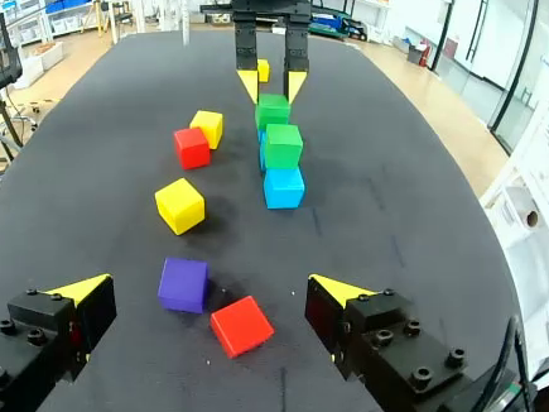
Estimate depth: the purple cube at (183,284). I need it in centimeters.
It's about 16.4 centimeters away.
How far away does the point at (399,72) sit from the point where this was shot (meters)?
It's 2.965 meters away.
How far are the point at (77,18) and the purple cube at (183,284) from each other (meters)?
4.865 meters
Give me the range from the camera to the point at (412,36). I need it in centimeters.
Somewhere near 390.7 centimeters.
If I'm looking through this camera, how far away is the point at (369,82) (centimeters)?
50.6 centimeters or so.
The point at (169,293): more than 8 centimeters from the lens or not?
Yes.
